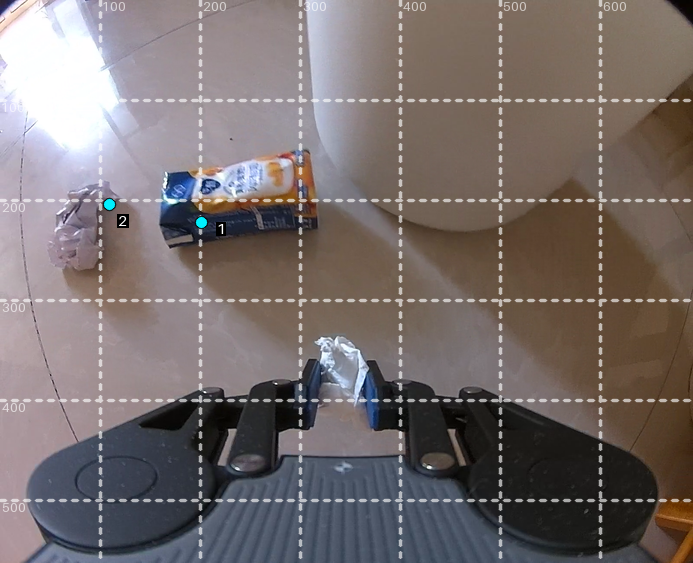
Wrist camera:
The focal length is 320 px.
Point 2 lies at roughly 214 mm from the camera.
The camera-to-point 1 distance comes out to 182 mm.
